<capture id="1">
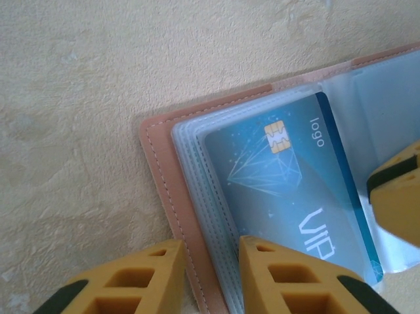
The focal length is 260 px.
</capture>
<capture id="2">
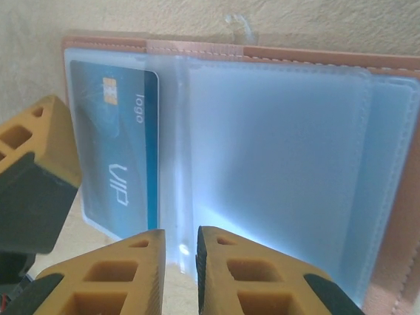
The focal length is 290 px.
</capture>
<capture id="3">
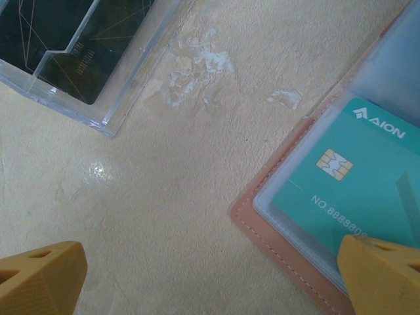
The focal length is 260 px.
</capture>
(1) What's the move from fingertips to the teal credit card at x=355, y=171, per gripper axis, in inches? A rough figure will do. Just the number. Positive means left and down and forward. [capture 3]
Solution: [-2, -1, 1]
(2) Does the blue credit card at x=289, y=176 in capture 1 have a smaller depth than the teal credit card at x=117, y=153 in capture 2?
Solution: yep
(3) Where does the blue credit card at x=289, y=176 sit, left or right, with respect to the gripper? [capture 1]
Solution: right
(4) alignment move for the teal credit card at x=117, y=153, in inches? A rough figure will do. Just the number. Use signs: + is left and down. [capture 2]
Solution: [1, 0]
